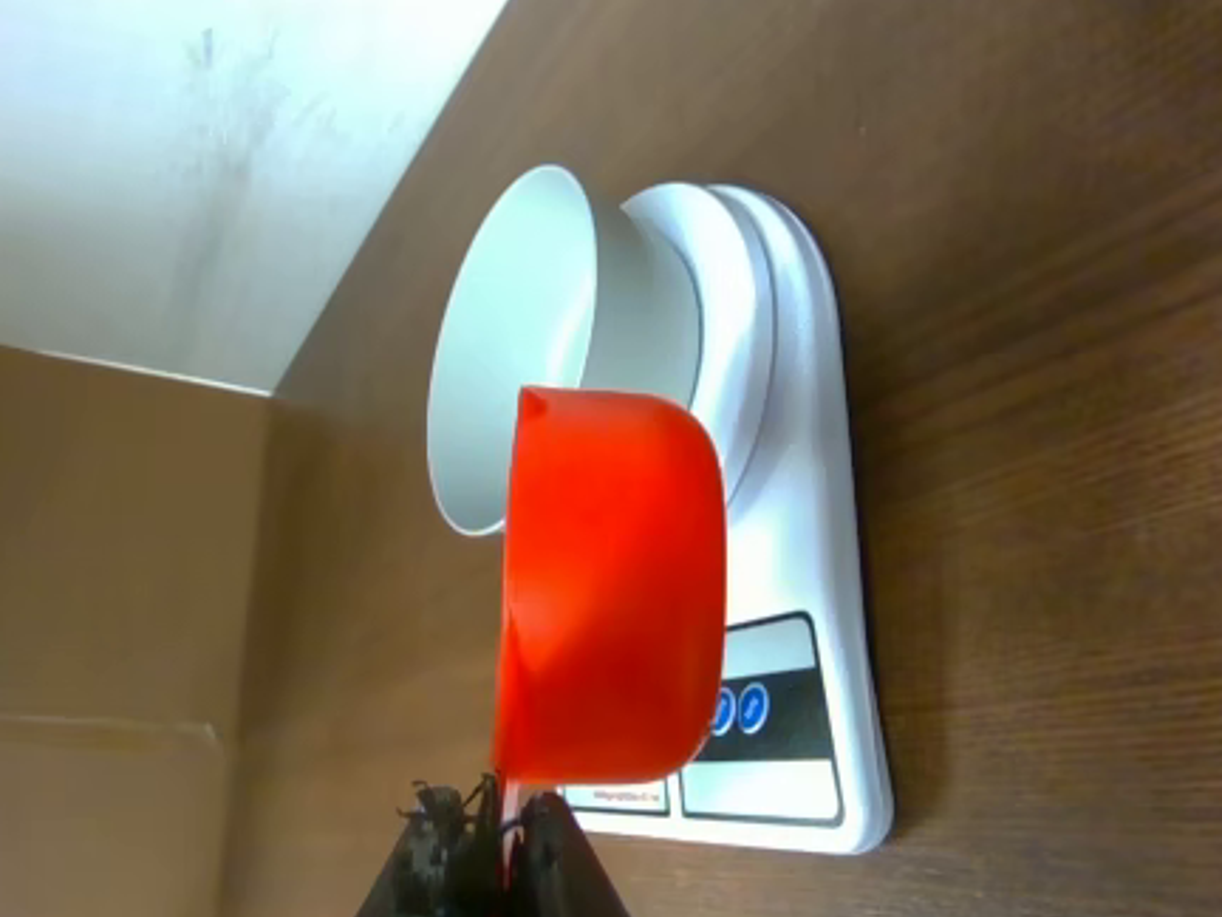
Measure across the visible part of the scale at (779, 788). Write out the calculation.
True size ≈ 19.4 cm
Edge pixels: (724, 841), (782, 204)
Apparent size = √((782 - 724)² + (841 - 204)²) = 640 px
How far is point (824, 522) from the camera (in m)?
0.248
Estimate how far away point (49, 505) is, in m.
1.007
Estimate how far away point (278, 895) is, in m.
0.751
